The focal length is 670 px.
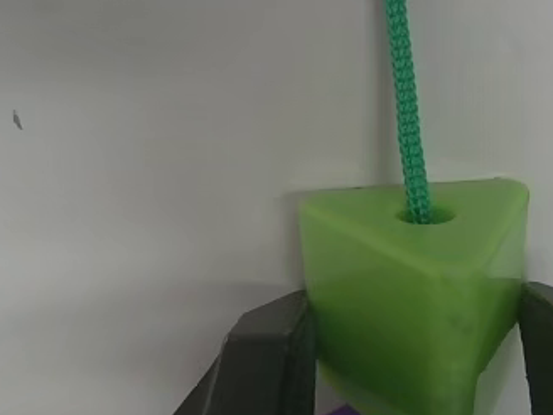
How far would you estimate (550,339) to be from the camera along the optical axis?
7.9 centimetres

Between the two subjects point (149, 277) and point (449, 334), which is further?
point (149, 277)

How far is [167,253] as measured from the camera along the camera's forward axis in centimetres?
10.4

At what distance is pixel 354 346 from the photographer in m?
0.088

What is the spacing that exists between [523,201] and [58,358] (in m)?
0.077

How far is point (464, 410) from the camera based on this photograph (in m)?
0.083

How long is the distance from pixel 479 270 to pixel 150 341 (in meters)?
0.056

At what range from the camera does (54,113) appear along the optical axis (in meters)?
0.097

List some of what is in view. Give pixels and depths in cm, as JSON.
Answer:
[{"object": "light green block", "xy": [408, 302], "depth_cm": 7.8}]

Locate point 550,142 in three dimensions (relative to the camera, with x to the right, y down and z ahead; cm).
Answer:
(4.0, -1.0, 9.3)

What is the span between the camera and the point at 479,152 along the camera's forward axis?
0.309 feet

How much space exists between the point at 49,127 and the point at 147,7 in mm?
22

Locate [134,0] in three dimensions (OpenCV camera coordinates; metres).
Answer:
(-0.018, -0.027, 0.091)

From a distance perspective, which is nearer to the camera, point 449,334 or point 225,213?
point 449,334

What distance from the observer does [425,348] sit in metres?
0.079

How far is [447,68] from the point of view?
9.1 centimetres

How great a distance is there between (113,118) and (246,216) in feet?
0.076
